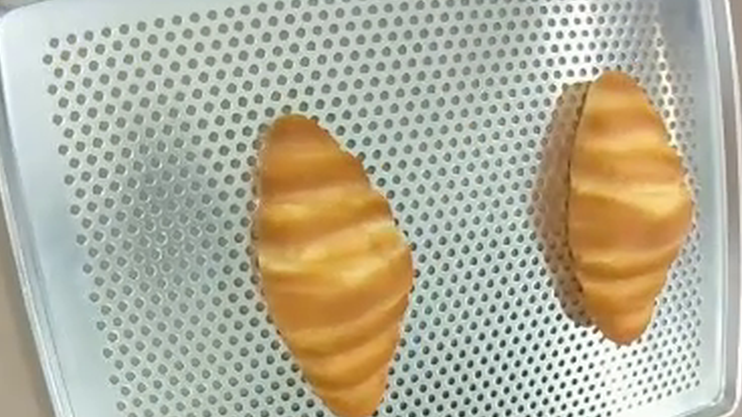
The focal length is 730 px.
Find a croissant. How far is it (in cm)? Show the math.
Location: (336, 270)
Edge pixels: (268, 130), (387, 380)
Span in the image = sqrt((387 - 268)^2 + (380 - 130)^2) = 277 px
Physical span: about 12.9 cm
Depth = focal length * physical span / span in the image = 730 * 12.9 / 277 = 34.0 cm
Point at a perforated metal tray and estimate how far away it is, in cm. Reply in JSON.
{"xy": [138, 81], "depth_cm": 31.6}
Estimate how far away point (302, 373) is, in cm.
34.6
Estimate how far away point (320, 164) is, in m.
0.314
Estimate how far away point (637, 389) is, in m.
0.428
